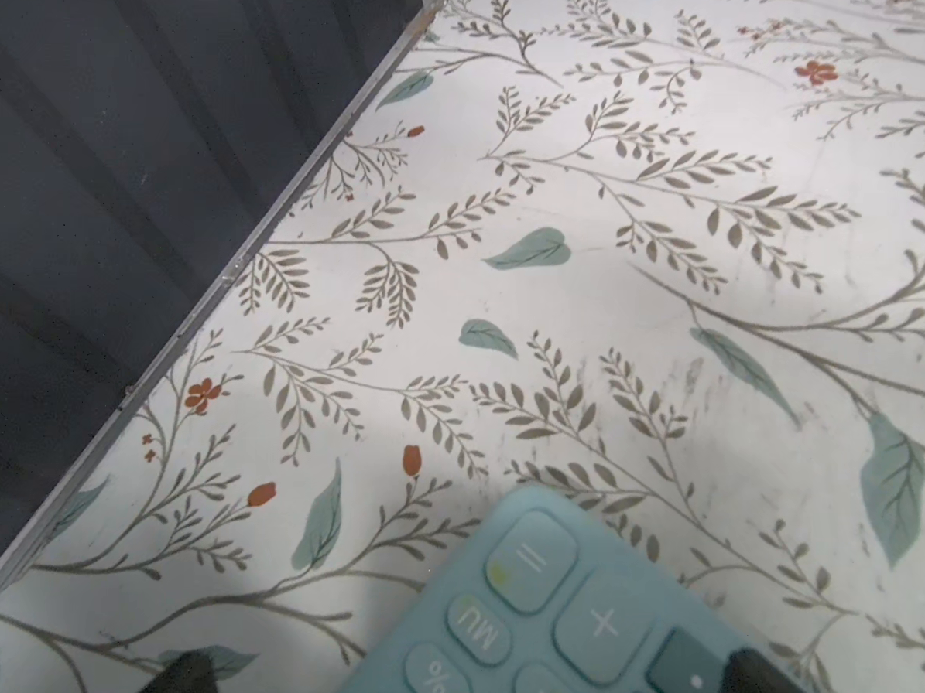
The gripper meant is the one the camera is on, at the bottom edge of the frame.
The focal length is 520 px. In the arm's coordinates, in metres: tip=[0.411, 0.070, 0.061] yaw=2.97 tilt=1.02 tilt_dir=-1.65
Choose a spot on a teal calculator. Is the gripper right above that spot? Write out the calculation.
Teal calculator: at (536, 585)
Where the gripper would land: (483, 684)
Error right in the picture ≈ 0.013 m
Error up in the picture ≈ 0.019 m
Picture right, in the arm's axes = (cos(yaw), sin(yaw)) = (cos(2.97), sin(2.97)) = (-0.985, 0.171)
Picture up, in the arm's axes = (-sin(yaw), cos(yaw)) = (-0.171, -0.985)
Move = error right × picture right + error up × picture up = 0.013 × (-0.985, 0.171) + 0.019 × (-0.171, -0.985) = (-0.016, -0.016) m
Target = tip + move = (0.411, 0.070) + (-0.016, -0.016) = (0.395, 0.054) m
Length of the move = √((-0.016)² + (-0.016)²) = 0.023 m
Lined up (within 0.02 m)? 0.023 ≥ 0.02, so no
